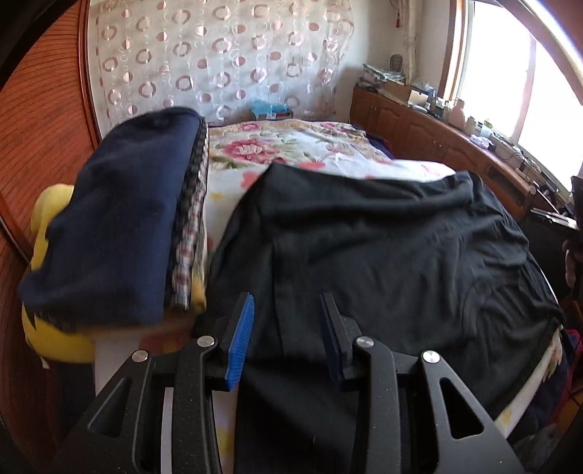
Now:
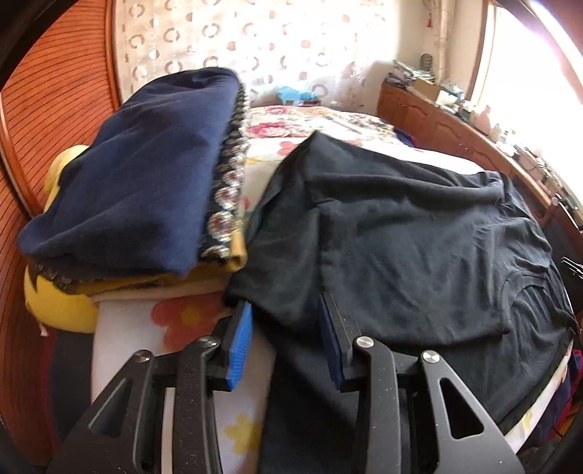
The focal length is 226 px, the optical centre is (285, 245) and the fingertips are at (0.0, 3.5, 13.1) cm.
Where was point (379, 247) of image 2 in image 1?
[330, 275]
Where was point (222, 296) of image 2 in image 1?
[190, 332]
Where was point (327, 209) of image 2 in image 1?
[279, 245]
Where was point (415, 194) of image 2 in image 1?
[371, 215]
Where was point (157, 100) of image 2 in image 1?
[121, 155]
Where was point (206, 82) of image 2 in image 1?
[167, 124]
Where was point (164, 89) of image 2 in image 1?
[129, 134]
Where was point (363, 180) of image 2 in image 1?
[316, 210]
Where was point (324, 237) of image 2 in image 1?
[276, 273]
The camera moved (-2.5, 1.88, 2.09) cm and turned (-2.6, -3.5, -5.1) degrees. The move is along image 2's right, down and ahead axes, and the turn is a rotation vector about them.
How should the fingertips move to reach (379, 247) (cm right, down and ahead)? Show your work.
In image 1: (330, 275)
Lens distortion: too large to triangulate
Depth ~ 16.9 cm
Right of the camera ~ 7.4 cm
Down from the camera ~ 0.2 cm
Offset = (right, down, depth) - fingertips = (7.4, 0.2, 16.9) - (0.0, 3.5, 13.1) = (7.4, -3.3, 3.8) cm
Between the fingers? no
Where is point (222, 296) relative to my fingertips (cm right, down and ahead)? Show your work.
In image 1: (190, 332)
Lens distortion: too large to triangulate
Depth ~ 13.9 cm
Right of the camera ~ -4.1 cm
Down from the camera ~ 3.3 cm
Offset = (right, down, depth) - fingertips = (-4.1, 3.3, 13.9) - (0.0, 3.5, 13.1) = (-4.1, -0.2, 0.8) cm
Between the fingers? maybe
